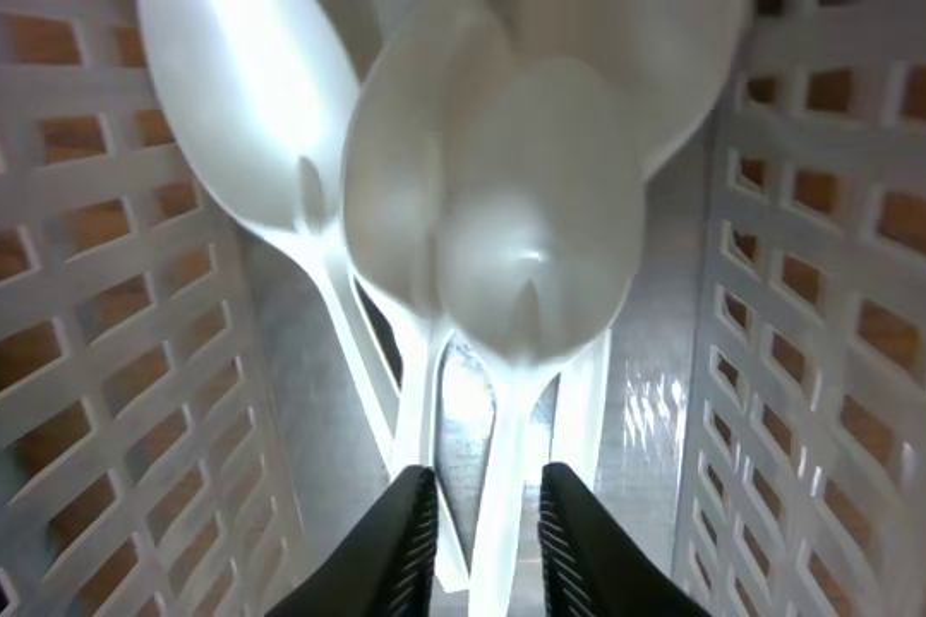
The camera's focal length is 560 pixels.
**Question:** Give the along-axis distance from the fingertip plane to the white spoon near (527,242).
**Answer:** That'd be 1.9 cm.

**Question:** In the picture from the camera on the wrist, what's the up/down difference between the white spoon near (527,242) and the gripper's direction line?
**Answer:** Target offset 4.2 cm up.

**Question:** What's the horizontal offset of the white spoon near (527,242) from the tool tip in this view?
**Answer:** Looks like 0.8 cm to the right.

